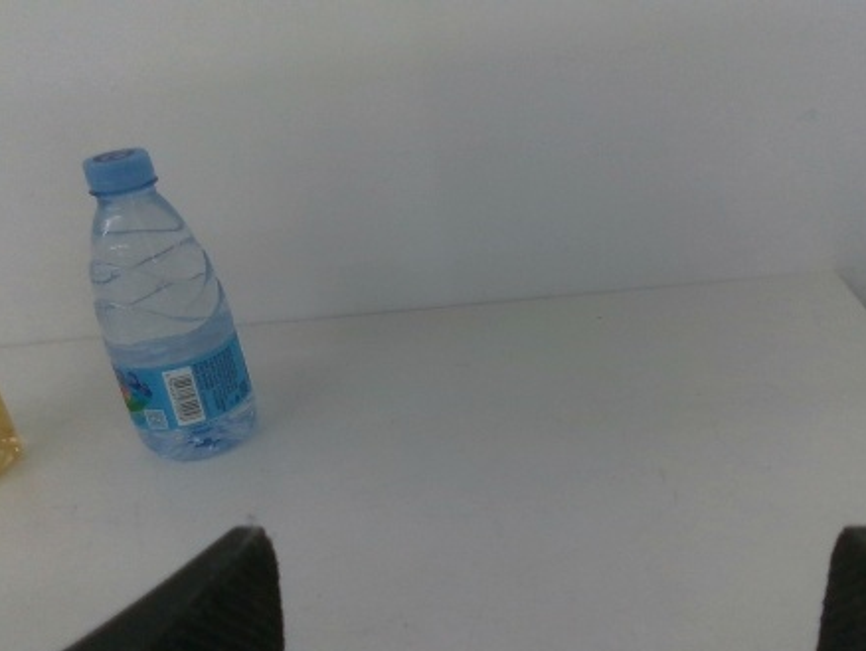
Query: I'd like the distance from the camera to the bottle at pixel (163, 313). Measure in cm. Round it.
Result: Its depth is about 46 cm.
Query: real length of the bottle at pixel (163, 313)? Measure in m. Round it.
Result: That's around 0.17 m.
